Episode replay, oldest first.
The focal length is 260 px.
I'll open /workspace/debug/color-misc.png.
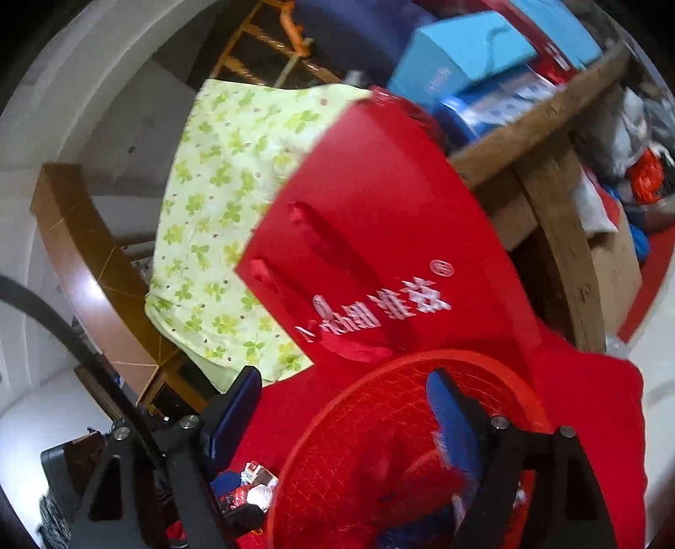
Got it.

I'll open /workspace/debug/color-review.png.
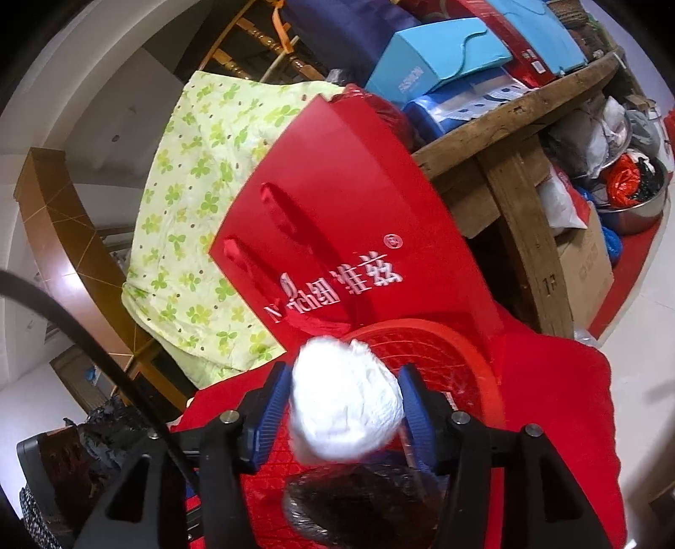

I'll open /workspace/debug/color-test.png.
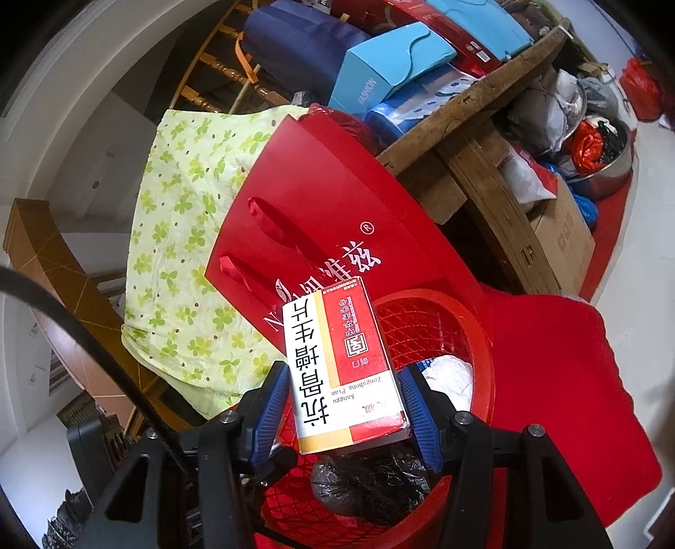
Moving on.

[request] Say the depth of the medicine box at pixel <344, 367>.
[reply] Measured from the camera, the medicine box at pixel <344, 367> is 11.1 cm away.
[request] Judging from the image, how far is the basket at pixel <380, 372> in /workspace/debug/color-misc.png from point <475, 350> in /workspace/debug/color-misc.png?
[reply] A string stretched from the basket at pixel <380, 372> in /workspace/debug/color-misc.png to point <475, 350> in /workspace/debug/color-misc.png would measure 9.7 cm.
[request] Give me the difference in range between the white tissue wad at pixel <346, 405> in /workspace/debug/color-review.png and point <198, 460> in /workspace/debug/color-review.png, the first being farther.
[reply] Compared with point <198, 460> in /workspace/debug/color-review.png, the white tissue wad at pixel <346, 405> in /workspace/debug/color-review.png is farther from the lens by 4.0 cm.
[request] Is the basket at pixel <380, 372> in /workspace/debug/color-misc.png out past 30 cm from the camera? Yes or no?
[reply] no
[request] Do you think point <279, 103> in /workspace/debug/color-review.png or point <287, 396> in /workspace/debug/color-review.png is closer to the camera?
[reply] Out of point <279, 103> in /workspace/debug/color-review.png and point <287, 396> in /workspace/debug/color-review.png, closest to the camera is point <287, 396> in /workspace/debug/color-review.png.
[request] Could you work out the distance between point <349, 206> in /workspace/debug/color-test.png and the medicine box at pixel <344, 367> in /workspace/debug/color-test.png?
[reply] In the real scene, point <349, 206> in /workspace/debug/color-test.png and the medicine box at pixel <344, 367> in /workspace/debug/color-test.png are separated by 17.4 cm, point to point.
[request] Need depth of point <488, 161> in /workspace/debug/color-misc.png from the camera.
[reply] From the lens, point <488, 161> in /workspace/debug/color-misc.png is about 25.1 cm away.
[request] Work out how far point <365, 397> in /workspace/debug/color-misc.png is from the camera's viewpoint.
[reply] From the lens, point <365, 397> in /workspace/debug/color-misc.png is about 25.9 cm away.
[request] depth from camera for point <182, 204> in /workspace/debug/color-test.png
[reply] From where the picture was taken, point <182, 204> in /workspace/debug/color-test.png is about 102.3 cm away.
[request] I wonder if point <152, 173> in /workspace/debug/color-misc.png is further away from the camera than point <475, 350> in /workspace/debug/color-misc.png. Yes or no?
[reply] yes
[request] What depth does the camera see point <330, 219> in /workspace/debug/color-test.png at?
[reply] Point <330, 219> in /workspace/debug/color-test.png is at a depth of 25.7 cm.
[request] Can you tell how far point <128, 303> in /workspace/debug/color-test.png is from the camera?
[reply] Along the camera's viewing axis, point <128, 303> in /workspace/debug/color-test.png is 108.1 cm out.
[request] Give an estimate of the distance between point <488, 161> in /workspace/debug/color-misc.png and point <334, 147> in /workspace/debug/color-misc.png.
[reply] Taking depth into account, point <488, 161> in /workspace/debug/color-misc.png and point <334, 147> in /workspace/debug/color-misc.png are 21.3 cm apart.
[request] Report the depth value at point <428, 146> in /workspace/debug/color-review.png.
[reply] From the look of it, point <428, 146> in /workspace/debug/color-review.png is 28.4 cm from the camera.
